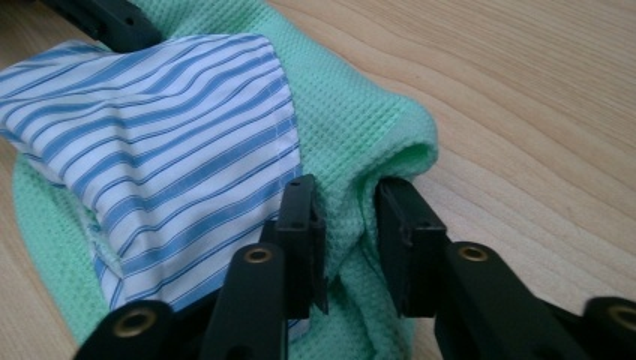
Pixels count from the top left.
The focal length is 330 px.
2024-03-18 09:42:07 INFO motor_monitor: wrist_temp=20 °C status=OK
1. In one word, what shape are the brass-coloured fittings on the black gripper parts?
Round
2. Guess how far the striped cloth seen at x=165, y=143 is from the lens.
The image puts the striped cloth seen at x=165, y=143 at a depth of 9.3 centimeters.
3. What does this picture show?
A black robot gripper is at a mint-green textured cloth, with a blue-and-white striped fabric on top, on a light wood-grain surface.
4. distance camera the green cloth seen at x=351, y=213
The camera is separated from the green cloth seen at x=351, y=213 by 9.0 centimeters.
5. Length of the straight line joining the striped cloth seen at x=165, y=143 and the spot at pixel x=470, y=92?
Measured point to point, the striped cloth seen at x=165, y=143 and the spot at pixel x=470, y=92 are 12.1 centimeters apart.
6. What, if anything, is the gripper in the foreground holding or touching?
It has a fold of the green textured cloth between its jaws.
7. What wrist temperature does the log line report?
20 °C
